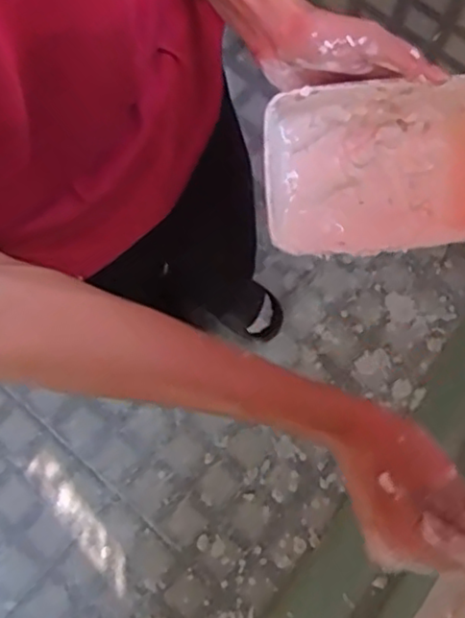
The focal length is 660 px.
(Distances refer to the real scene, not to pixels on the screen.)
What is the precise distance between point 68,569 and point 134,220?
3.518 feet

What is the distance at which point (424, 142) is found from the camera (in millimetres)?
480

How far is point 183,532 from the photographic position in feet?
4.577

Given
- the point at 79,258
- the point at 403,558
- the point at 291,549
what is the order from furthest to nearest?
1. the point at 291,549
2. the point at 79,258
3. the point at 403,558

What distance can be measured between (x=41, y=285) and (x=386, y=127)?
0.872ft

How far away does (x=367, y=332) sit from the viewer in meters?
1.457

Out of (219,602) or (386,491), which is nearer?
(386,491)

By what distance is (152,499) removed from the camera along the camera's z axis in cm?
141.2

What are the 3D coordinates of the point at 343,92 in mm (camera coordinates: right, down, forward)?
(78, -152, 450)

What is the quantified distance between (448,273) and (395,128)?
3.472 ft

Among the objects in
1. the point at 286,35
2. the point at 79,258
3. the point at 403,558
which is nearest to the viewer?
the point at 403,558

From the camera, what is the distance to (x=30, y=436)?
143.9cm

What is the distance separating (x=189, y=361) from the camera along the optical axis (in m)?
0.426

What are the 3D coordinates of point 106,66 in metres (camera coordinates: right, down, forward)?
(-0.074, -0.143, 0.384)

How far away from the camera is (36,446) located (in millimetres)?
1437

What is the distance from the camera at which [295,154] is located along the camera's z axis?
0.479m

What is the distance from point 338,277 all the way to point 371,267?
0.077 meters

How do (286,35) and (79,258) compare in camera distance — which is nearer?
(286,35)

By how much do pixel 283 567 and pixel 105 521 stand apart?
14.98 inches

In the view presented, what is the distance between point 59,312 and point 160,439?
3.504 ft

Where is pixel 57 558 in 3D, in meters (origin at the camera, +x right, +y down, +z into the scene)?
(-0.354, 0.507, 1.403)

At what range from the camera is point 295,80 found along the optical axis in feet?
1.514
